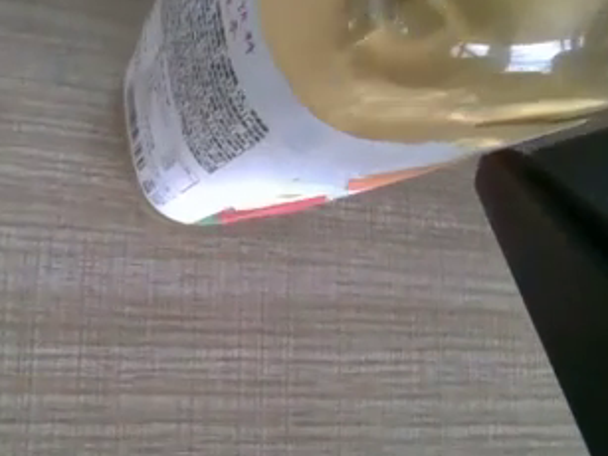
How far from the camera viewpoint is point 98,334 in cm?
19.5

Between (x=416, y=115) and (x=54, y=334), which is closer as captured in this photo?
(x=416, y=115)

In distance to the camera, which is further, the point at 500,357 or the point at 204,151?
the point at 500,357

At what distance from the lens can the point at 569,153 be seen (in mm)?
254

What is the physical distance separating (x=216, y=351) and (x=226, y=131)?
0.100 metres

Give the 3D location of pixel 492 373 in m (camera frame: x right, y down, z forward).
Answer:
(0.066, 0.053, 0.255)

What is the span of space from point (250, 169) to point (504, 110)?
0.056 meters

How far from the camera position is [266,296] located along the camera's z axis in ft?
0.725

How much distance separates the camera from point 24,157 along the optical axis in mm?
191

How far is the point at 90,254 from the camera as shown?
197mm

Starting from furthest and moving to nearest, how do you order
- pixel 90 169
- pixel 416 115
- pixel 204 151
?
pixel 90 169
pixel 204 151
pixel 416 115

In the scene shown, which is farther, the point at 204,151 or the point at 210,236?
the point at 210,236

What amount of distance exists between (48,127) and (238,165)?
3.46 inches

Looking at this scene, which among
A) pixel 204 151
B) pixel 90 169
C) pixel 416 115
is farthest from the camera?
pixel 90 169

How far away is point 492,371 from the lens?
0.255 m

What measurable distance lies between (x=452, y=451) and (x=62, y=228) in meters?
0.156

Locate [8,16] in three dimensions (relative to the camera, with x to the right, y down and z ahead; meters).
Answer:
(-0.095, -0.069, 0.193)

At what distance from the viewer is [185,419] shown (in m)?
0.204

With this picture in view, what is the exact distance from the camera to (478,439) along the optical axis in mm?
248

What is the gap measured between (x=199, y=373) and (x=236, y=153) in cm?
9.7

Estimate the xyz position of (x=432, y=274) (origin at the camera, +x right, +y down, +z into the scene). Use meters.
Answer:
(0.045, 0.017, 0.250)

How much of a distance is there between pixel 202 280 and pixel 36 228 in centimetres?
5.7

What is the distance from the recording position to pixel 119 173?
0.204 m
